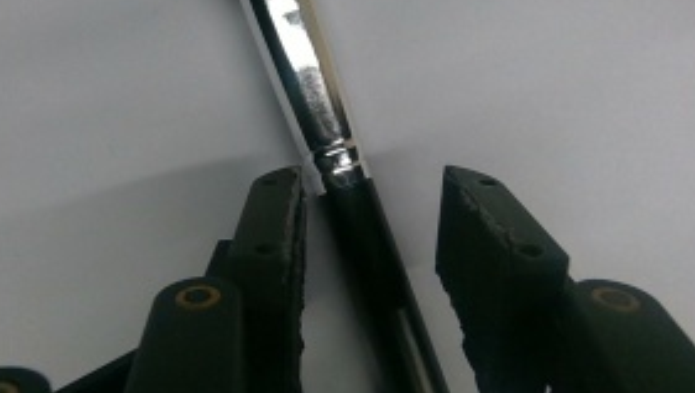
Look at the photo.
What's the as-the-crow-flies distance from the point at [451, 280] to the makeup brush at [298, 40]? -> 4.9 centimetres.
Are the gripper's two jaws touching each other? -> No, there is an open gap between the jaws.
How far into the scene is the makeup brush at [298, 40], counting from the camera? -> 9.4 centimetres.
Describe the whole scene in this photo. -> Two dark gripper jaws are open on either side of a slender, rod-like object that looks like part of a brush. The object has a shiny silver metal section towards the top and a glossy black handle towards the bottom. It is seen against a plain, pale surface with soft shadows.
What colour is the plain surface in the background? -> Light grey or off-white
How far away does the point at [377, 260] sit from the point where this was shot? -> 9.5 centimetres.
